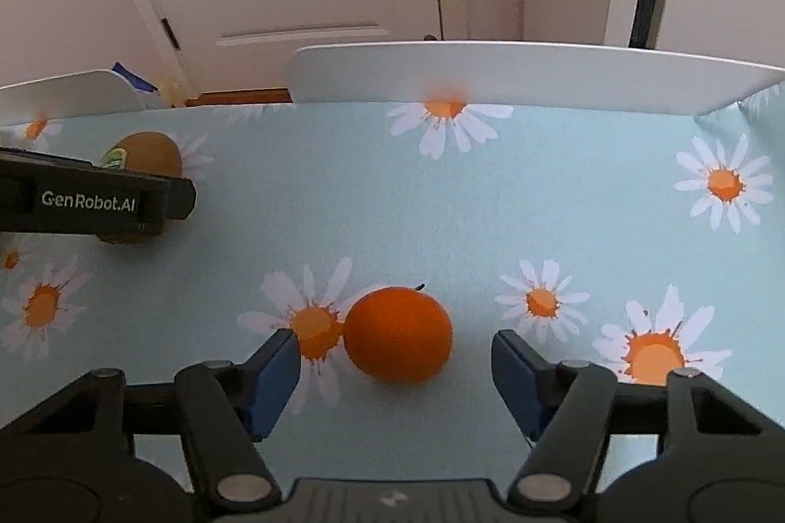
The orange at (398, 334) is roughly 1.5 in across.
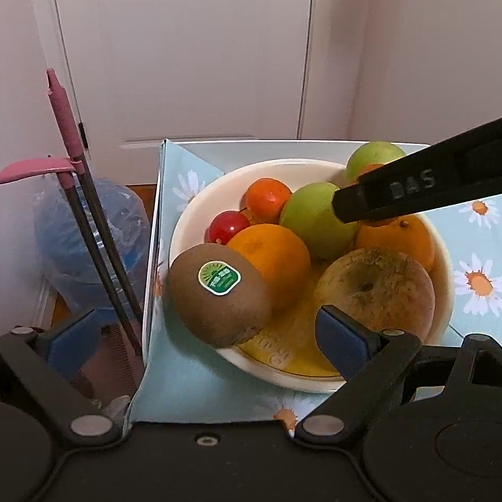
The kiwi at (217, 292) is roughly 1.9 in across.
